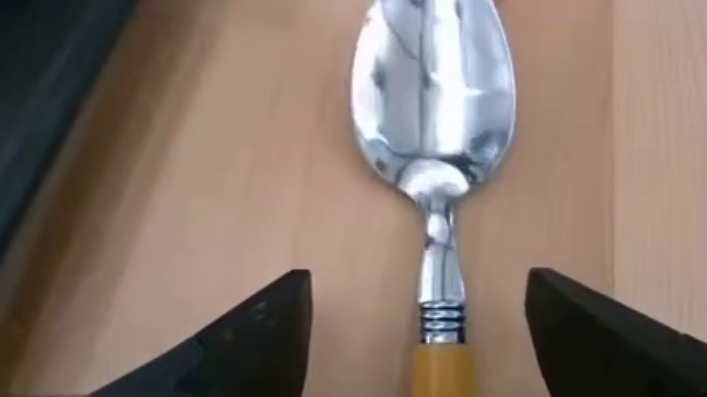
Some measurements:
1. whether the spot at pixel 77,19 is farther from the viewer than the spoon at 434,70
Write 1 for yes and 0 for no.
1
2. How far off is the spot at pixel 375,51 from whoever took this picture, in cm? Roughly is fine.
13
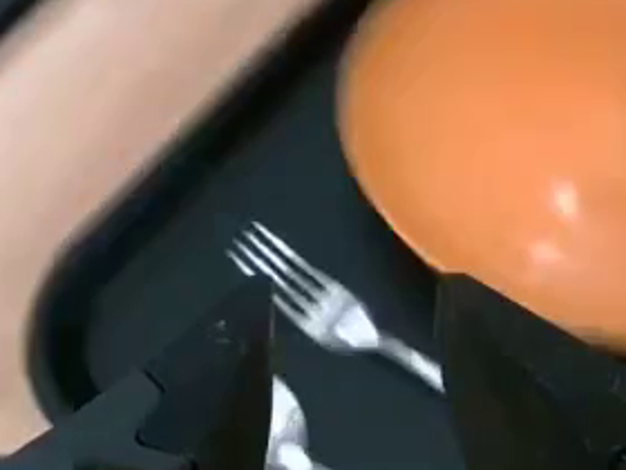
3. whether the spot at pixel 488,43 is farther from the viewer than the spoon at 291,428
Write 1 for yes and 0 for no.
1
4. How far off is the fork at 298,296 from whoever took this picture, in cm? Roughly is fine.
34
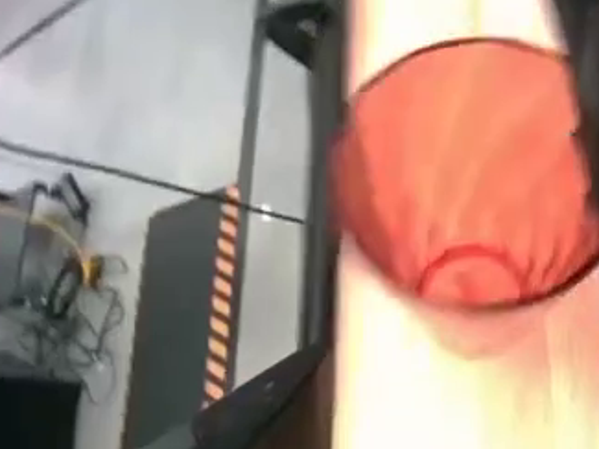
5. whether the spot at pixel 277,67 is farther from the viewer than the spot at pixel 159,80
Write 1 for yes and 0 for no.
0
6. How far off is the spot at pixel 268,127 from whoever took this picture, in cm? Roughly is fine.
233
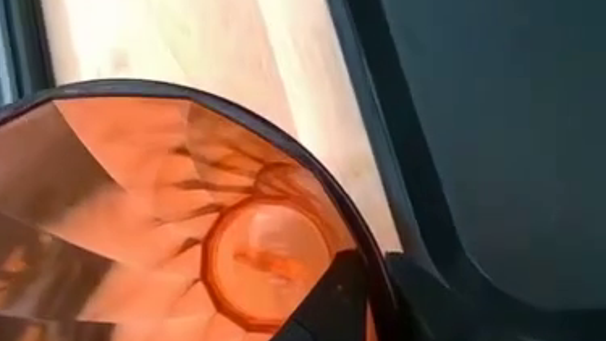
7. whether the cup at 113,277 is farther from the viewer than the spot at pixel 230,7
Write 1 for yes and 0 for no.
0
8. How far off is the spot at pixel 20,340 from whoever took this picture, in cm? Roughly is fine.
13
